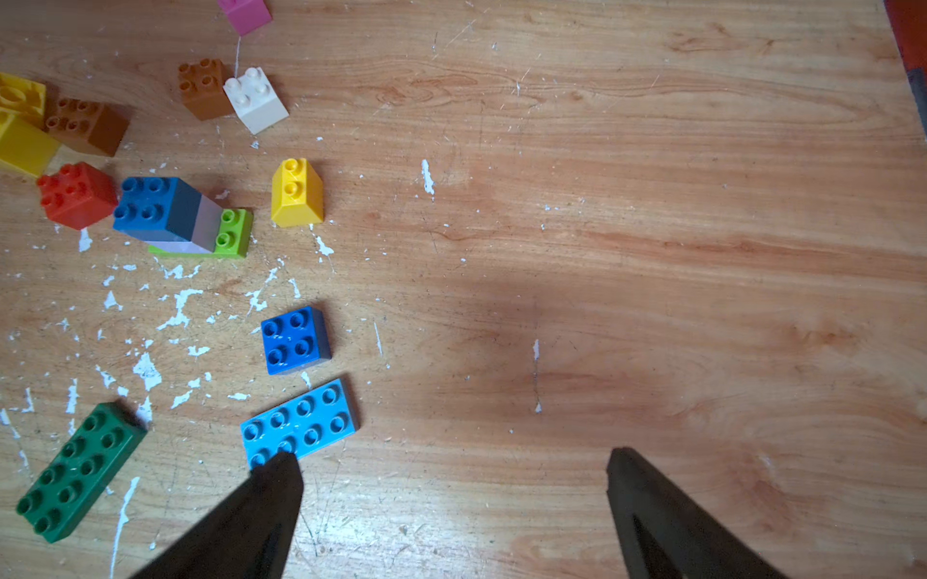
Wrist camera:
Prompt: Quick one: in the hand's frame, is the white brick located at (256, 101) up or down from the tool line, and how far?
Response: It's 9.2 cm up.

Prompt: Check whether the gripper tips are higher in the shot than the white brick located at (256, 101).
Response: Nope.

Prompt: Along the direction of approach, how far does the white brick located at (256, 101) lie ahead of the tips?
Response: Estimated 20.9 cm.

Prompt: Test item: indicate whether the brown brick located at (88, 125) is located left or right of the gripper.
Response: left

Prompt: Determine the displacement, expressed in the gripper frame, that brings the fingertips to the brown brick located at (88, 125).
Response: Move 27.3 cm left, 7.7 cm up and 19.9 cm forward.

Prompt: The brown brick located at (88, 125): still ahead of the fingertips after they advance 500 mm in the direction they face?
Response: nope

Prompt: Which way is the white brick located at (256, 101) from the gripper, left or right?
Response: From what I can see, left.

